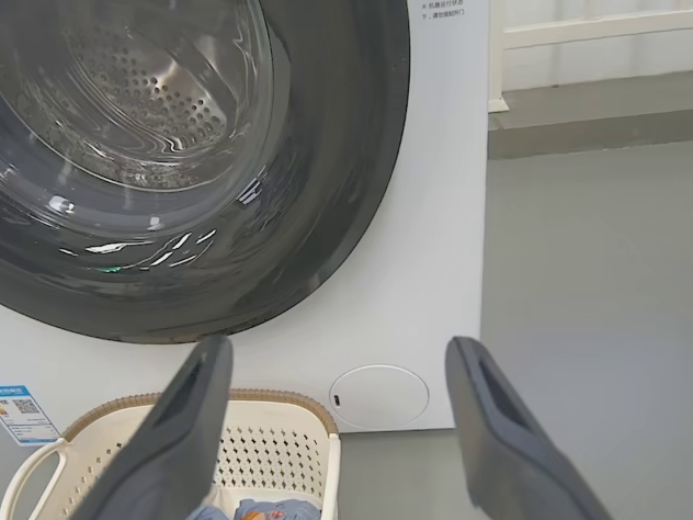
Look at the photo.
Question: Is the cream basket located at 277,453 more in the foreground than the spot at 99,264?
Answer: nope

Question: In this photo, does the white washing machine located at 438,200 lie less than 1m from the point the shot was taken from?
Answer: yep

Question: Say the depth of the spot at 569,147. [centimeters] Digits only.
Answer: 119.7

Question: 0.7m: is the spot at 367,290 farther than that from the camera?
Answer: nope

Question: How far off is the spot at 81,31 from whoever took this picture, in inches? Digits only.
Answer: 15.9

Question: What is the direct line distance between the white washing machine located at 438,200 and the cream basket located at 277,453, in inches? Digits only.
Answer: 12.1

